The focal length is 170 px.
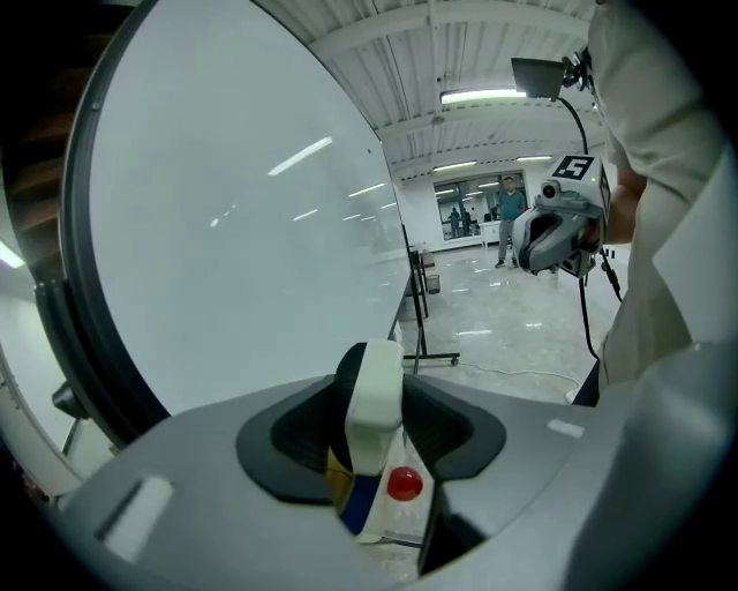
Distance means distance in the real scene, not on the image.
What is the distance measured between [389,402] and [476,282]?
3201mm

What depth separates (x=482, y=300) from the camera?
2.122 metres

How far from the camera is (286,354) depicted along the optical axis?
0.526 feet

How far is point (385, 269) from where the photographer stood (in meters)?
0.556

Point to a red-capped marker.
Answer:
(404,484)

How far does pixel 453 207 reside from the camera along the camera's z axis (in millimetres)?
4108

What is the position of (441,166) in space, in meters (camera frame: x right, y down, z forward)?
(1.858, -3.181, 3.655)

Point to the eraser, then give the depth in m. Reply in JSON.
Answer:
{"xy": [375, 388], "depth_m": 0.074}

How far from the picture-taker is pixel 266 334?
5.65 inches

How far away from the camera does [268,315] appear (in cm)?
14.8

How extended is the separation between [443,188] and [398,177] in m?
1.214

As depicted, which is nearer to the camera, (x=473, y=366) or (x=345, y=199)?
(x=345, y=199)

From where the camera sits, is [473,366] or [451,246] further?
[451,246]

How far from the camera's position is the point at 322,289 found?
23.5 centimetres

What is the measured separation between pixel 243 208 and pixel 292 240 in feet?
0.217

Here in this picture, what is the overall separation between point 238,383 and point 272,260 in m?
0.117

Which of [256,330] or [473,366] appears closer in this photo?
[256,330]

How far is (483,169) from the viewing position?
11.768 feet

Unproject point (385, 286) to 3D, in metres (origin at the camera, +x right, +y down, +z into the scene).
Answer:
(0.055, -0.016, 0.527)
